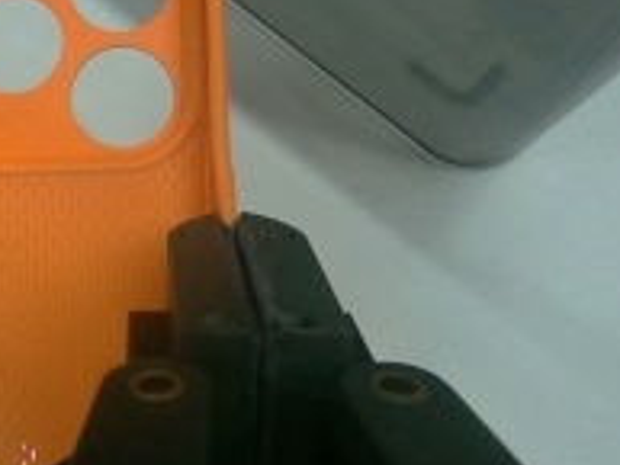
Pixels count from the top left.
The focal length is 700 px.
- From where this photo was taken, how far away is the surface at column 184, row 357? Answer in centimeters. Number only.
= 7.2
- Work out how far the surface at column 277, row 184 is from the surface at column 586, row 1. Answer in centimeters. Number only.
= 9.4
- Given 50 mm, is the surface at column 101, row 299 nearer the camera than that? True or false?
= False.
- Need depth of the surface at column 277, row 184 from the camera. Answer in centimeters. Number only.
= 20.6
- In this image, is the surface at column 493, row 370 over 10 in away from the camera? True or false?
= False.
